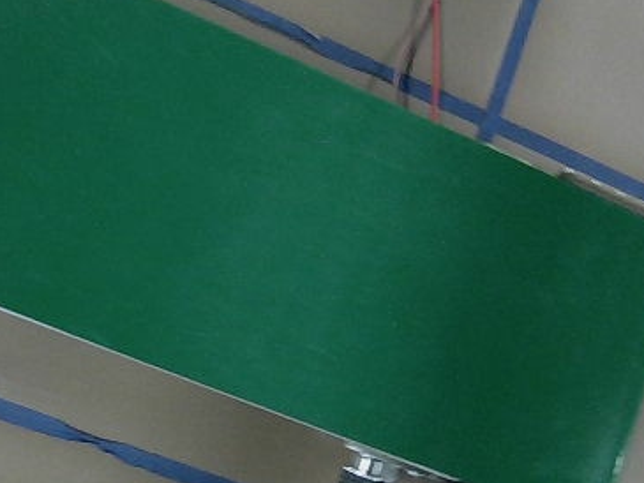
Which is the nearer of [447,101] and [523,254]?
[523,254]

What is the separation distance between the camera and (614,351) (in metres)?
0.402

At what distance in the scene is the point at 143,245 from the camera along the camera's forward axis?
352 mm

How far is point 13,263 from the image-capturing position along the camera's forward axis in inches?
13.27

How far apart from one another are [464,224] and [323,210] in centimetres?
6.8

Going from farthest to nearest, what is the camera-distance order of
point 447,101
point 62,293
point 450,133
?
point 447,101 → point 450,133 → point 62,293

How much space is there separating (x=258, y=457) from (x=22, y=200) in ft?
0.606

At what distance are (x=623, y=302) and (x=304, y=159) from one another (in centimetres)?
17.0

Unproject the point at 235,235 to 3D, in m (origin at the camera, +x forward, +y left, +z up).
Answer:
(0.363, 0.039, 0.003)

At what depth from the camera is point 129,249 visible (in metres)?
0.351

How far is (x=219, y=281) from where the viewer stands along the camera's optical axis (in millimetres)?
360

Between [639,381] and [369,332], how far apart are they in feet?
0.449

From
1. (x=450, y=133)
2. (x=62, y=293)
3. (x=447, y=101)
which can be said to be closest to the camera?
(x=62, y=293)

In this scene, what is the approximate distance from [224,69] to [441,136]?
0.105 meters

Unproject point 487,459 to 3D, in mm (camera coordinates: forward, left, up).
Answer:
(382, -77, -101)

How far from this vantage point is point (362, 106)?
37.9 centimetres

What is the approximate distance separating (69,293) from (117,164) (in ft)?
0.196

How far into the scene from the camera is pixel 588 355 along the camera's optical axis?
39.9cm

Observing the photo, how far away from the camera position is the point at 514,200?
1.293 feet

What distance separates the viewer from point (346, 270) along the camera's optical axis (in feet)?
1.226

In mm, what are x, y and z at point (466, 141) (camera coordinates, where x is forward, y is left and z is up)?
(389, -67, 46)

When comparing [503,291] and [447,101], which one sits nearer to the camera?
[503,291]
